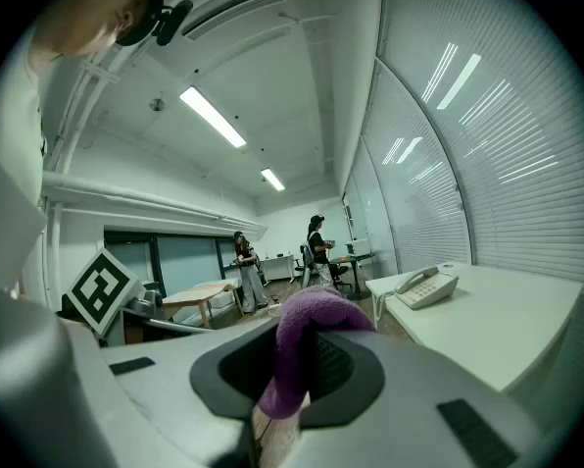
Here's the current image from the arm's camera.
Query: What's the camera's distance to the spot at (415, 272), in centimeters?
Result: Around 48.4 cm.
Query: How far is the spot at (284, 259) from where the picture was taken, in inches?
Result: Around 197.1 in.
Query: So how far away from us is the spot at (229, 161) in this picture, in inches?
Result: Around 127.7 in.
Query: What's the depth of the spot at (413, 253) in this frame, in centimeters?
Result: Around 117.2 cm.
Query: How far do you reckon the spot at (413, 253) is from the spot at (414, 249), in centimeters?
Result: Around 5.1 cm.
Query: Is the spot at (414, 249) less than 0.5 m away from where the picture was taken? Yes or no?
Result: No.
